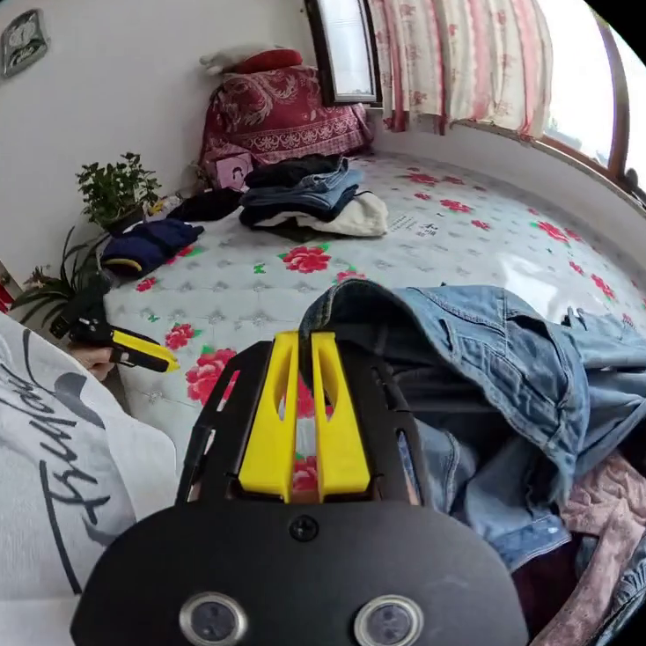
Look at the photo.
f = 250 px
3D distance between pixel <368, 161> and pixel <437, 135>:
21.3 inches
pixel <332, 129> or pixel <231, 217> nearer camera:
pixel <231, 217>
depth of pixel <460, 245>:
30.6 inches
